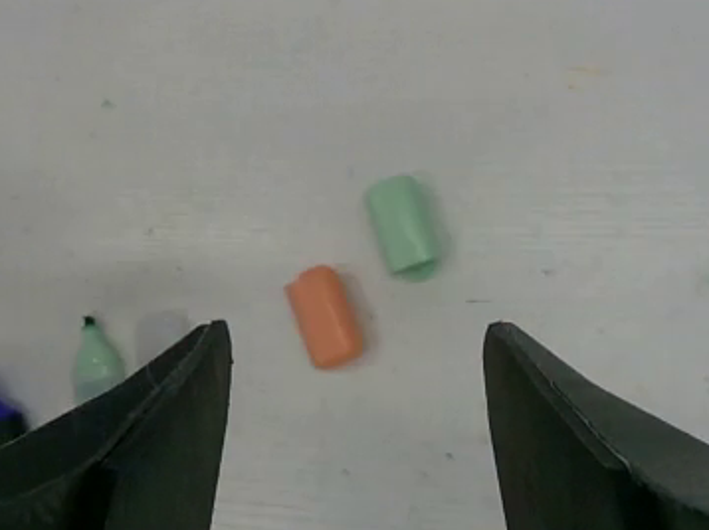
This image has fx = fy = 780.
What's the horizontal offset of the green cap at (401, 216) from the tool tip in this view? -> 1.8 centimetres right.
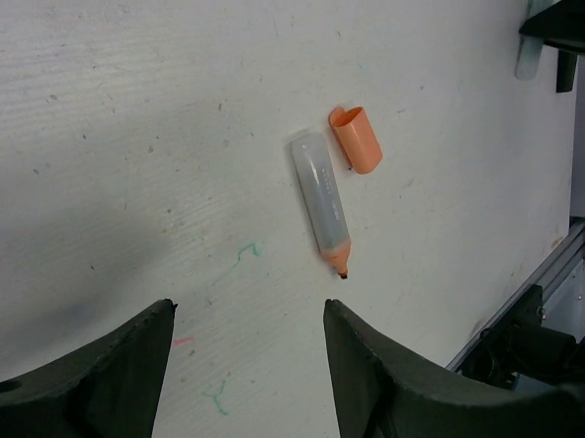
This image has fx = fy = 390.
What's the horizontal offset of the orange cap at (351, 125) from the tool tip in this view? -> 5.7 centimetres right.
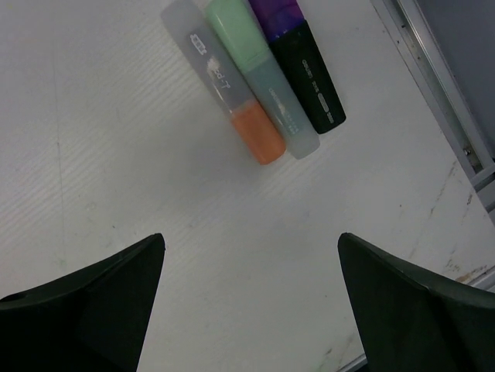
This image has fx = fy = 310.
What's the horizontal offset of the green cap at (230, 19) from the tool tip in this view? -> 1.3 centimetres left.
